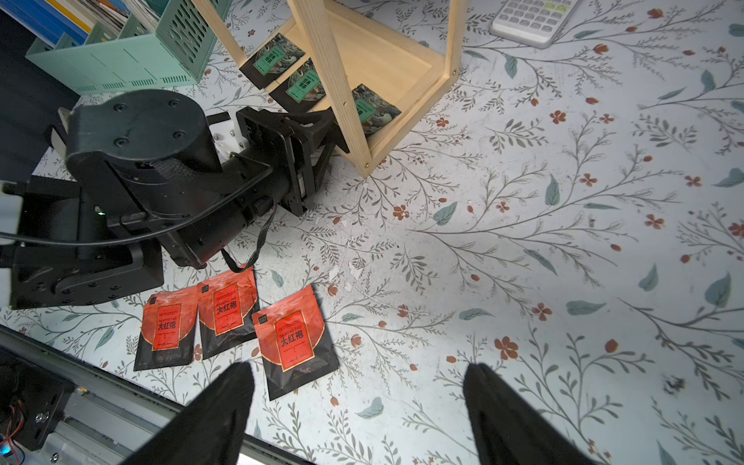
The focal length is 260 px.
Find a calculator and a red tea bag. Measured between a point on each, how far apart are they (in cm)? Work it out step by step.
Calculator: pixel (528, 21), depth ≈ 34.2 cm
Red tea bag: pixel (228, 294), depth ≈ 32.4 cm
Offset in the image plane ≈ 50.7 cm
Depth offset = 34.2 − 32.4 = 1.8 cm
Distance = √(offset in the image plane² + depth offset²) = √(50.7² + 1.8²) = 50.7 cm
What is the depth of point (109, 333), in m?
0.35
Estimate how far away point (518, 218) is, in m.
0.28
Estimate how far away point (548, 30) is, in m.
0.33
